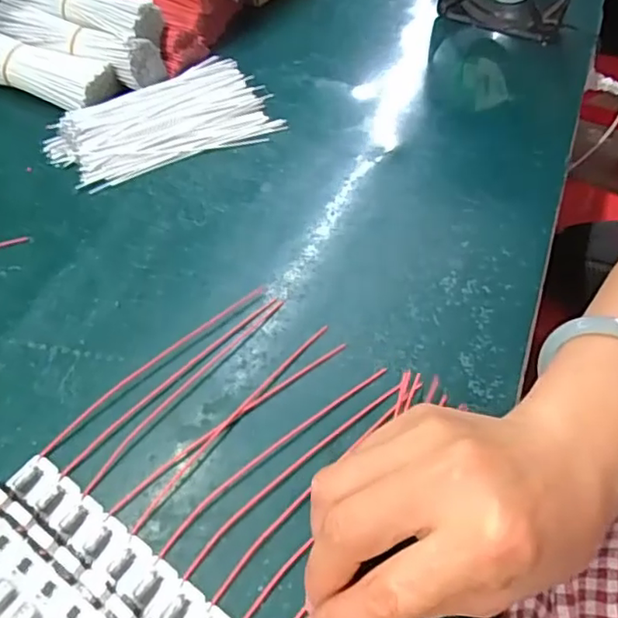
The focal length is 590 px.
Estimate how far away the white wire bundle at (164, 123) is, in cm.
44.4
